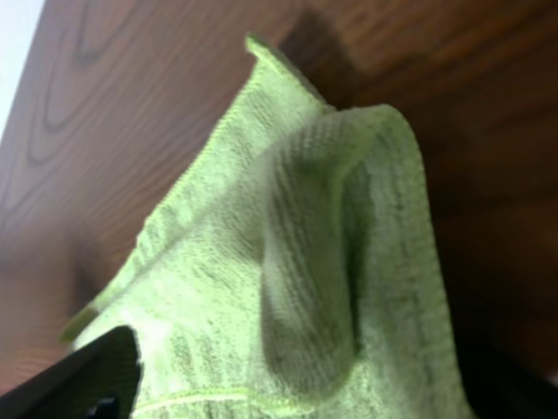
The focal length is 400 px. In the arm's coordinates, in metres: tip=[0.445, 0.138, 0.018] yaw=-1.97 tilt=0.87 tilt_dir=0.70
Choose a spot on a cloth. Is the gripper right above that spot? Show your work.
Cloth: at (275, 291)
Spot straight below the gripper: (288, 358)
Offset right in the picture ≈ 0.006 m (measured in the arm's xy plane; from this camera angle, the point appears left of the landing spot)
Offset up in the picture ≈ 0.019 m
Picture right, in the arm's axes = (cos(yaw), sin(yaw)) = (cos(-1.97), sin(-1.97)) = (-0.389, -0.921)
Picture up, in the arm's axes = (-sin(yaw), cos(yaw)) = (0.921, -0.389)
Move = offset right × picture right + offset up × picture up = 0.006 × (-0.389, -0.921) + 0.019 × (0.921, -0.389) = (0.015, -0.013) m
Goal = tip + move = (0.445, 0.138) + (0.015, -0.013) = (0.460, 0.125) m
Length of the move = √(0.015² + (-0.013)²) = 0.01985 m
Lined up (within 0.02 m)? 0.01985 < 0.02, so yes
